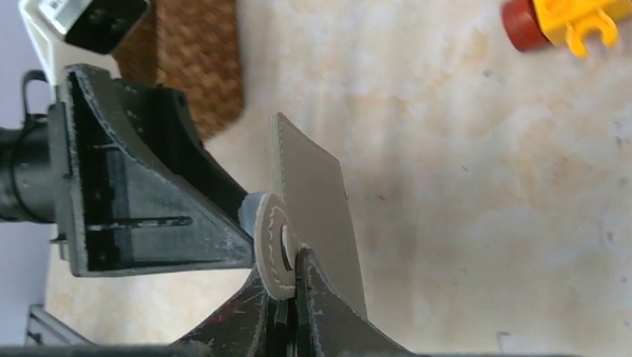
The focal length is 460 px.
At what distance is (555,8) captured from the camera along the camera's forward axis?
19.8 centimetres

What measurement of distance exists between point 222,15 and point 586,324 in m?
0.35

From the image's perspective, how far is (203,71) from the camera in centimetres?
36.3

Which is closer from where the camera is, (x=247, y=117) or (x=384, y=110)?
(x=384, y=110)

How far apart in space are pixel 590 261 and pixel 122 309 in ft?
1.53

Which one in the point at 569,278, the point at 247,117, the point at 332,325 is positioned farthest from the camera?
the point at 247,117

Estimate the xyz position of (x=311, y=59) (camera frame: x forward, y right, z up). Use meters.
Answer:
(0.341, -0.004, 0.088)

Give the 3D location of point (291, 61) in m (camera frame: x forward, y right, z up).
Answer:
(0.355, -0.019, 0.090)

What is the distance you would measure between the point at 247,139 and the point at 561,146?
24.1 centimetres

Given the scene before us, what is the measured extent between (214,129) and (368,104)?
158mm

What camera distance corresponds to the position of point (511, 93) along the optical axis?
0.772ft

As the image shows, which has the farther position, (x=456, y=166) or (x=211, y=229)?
(x=456, y=166)

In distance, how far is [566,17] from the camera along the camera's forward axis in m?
0.20

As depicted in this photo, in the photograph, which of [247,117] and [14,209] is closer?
[14,209]

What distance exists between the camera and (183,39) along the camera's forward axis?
0.36m

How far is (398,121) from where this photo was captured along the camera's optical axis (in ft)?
0.92

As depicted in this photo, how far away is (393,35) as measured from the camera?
0.956 ft

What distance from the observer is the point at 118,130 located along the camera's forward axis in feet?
0.69

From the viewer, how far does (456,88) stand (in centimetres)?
25.7

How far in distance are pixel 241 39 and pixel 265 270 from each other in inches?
13.24

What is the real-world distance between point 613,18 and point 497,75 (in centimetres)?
5.7

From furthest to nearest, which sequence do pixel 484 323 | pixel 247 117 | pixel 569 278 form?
pixel 247 117 → pixel 484 323 → pixel 569 278

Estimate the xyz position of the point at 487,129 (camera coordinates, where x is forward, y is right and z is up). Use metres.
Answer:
(0.241, 0.089, 0.026)
